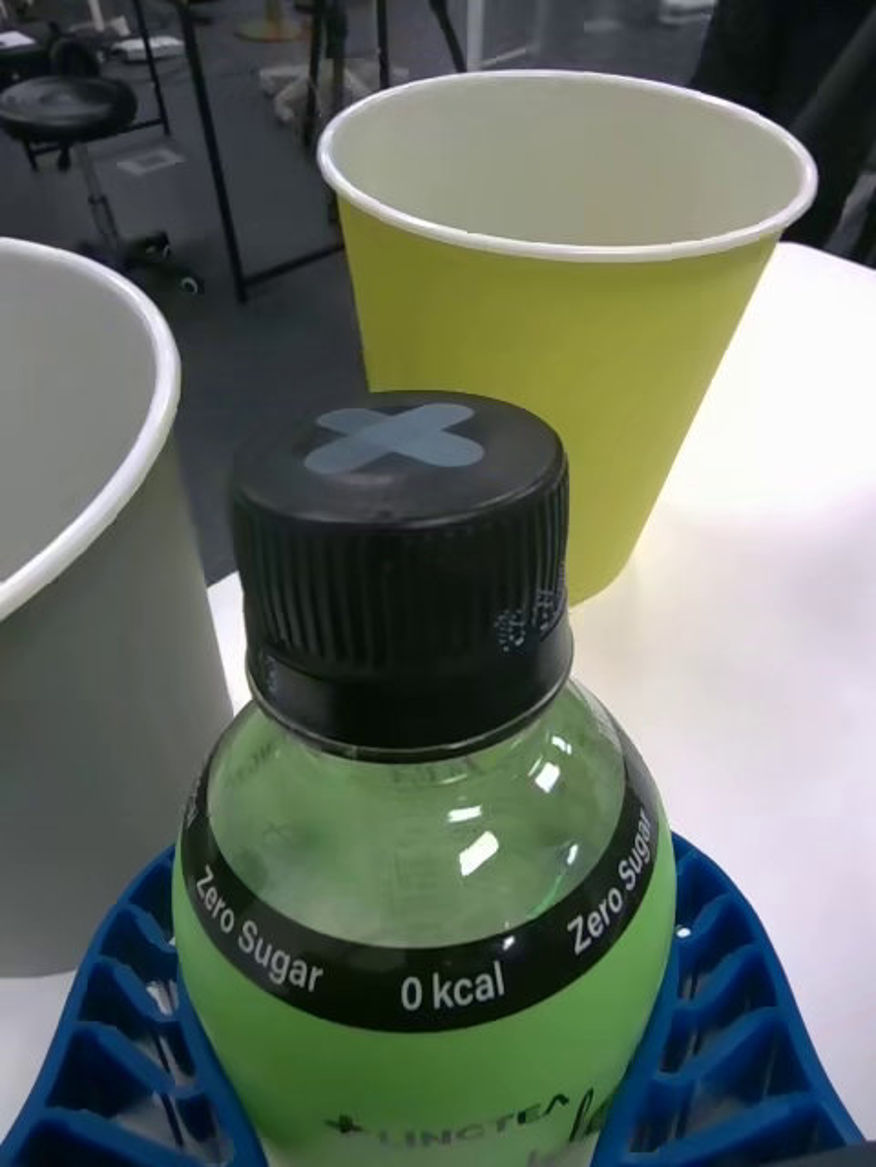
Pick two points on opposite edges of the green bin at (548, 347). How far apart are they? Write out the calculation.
True span ≈ 18.3 cm
Opposite edges: (329, 185), (710, 381)
Span in the image = sqrt((710 - 329)^2 + (381 - 185)^2) = 428 px
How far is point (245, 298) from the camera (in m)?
2.034
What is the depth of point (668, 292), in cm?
25.6
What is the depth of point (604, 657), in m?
0.409
